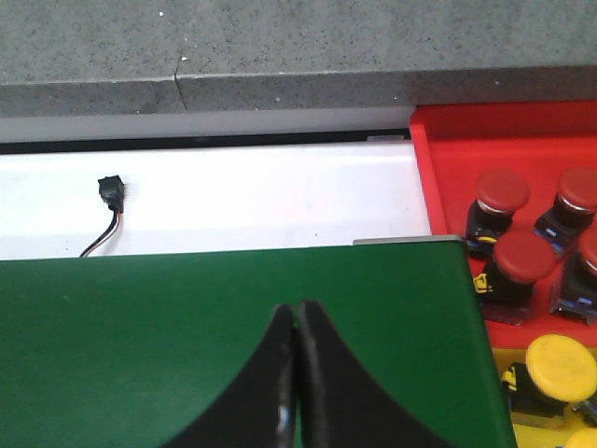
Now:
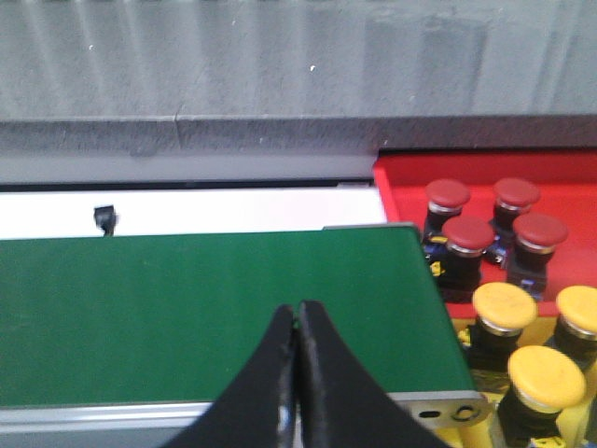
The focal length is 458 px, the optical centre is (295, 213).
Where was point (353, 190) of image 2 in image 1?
[385, 148]
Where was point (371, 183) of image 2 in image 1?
[407, 136]
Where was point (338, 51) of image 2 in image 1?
out of view
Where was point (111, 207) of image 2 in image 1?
[116, 178]
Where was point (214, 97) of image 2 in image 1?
[219, 40]
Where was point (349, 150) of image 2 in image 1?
[382, 104]
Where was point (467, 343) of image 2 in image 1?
[513, 387]
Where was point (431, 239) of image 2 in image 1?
[477, 238]
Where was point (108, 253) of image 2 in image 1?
[117, 282]
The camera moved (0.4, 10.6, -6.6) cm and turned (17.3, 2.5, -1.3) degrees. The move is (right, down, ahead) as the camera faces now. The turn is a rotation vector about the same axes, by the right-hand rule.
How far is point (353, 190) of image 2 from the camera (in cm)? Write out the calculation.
Match in image 1: (385, 148)
Lens distortion: small
With the camera's turn undone = (385, 148) rotated by (-17.3, -2.5, 1.3) degrees = (364, 289)
Disparity in y = 289 - 190 = 99 px
Pixels from centre = 289 - 213 = 76 px
Depth = (focal length * move down - pixels from centre * move ahead) / disparity = (458 * 10.6 - 76 * (-6.6)) / 99 = (4854.8 - (-501.6)) / 99 = 5356.4 / 99 = 54.1 cm
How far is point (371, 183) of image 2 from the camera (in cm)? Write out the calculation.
Match in image 1: (407, 136)
Lens distortion: small
With the camera's turn undone = (407, 136) rotated by (-17.3, -2.5, 1.3) degrees = (386, 278)
Disparity in y = 278 - 183 = 95 px
Pixels from centre = 278 - 213 = 65 px
Depth = (focal length * move down - pixels from centre * move ahead) / disparity = (458 * 10.6 - 65 * (-6.6)) / 95 = (4854.8 - (-429)) / 95 = 5283.8 / 95 = 55.6 cm
